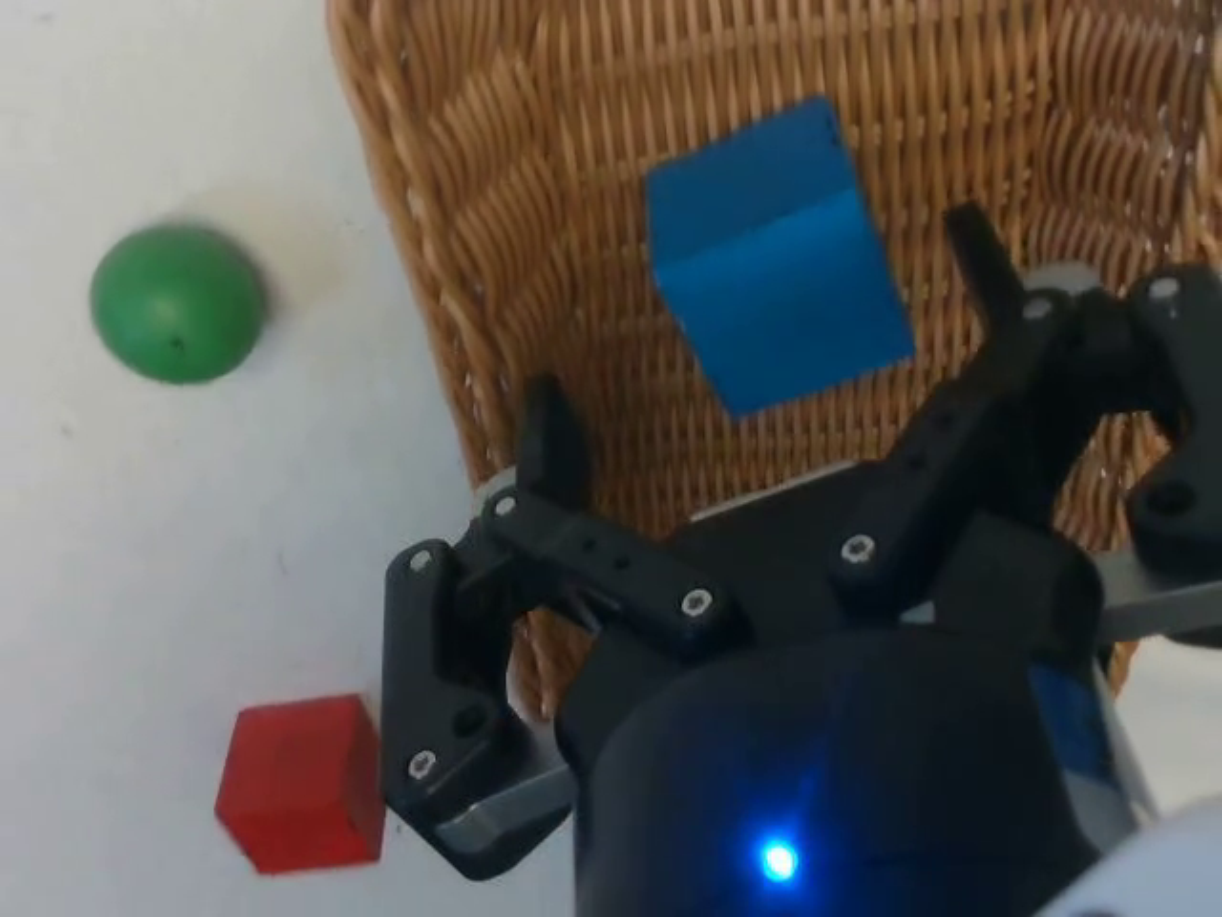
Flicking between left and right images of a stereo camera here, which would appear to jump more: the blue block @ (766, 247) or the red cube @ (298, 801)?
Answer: The blue block.
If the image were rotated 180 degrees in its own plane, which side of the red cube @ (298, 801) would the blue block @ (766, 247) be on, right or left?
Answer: Left.
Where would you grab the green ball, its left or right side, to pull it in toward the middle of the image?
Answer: Right.
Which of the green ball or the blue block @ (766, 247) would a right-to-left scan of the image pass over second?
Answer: The green ball.
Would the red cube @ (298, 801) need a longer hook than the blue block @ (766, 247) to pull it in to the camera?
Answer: Yes.
